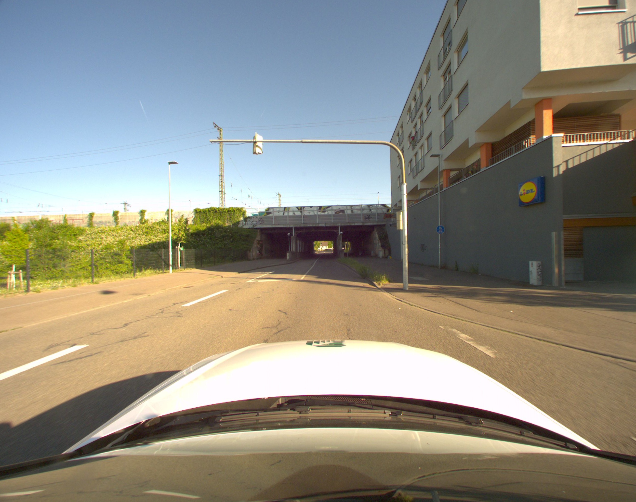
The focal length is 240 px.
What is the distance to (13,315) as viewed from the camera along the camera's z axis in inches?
259

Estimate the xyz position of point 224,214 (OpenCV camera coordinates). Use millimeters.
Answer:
(-16734, -5899, 40672)

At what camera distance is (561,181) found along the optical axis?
887 centimetres

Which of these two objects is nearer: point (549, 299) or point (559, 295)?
point (549, 299)

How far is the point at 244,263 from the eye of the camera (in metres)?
29.3

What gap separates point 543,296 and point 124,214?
181 feet

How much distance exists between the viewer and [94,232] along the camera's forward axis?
38019 millimetres

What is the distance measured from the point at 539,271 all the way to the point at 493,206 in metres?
4.01

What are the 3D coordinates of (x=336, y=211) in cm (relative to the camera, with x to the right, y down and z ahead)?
(229, -635, 4034)

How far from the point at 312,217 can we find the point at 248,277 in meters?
26.3

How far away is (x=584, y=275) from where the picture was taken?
9657 mm

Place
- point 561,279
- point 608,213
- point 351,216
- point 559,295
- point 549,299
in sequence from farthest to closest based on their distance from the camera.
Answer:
point 351,216 → point 608,213 → point 561,279 → point 559,295 → point 549,299

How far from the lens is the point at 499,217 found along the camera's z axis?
11.7 metres

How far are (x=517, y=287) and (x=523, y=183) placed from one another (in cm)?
438

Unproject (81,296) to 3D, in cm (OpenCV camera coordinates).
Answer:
(-922, 176, 911)

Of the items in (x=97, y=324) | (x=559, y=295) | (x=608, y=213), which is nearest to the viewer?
(x=97, y=324)

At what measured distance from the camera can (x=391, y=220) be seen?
39899 mm

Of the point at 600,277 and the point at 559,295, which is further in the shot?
the point at 600,277

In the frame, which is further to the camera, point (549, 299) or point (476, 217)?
point (476, 217)

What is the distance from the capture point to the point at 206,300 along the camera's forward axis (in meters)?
8.10

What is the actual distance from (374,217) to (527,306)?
34582 mm

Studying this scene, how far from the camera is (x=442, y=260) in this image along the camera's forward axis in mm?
17522

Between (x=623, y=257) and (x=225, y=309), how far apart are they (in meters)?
15.1
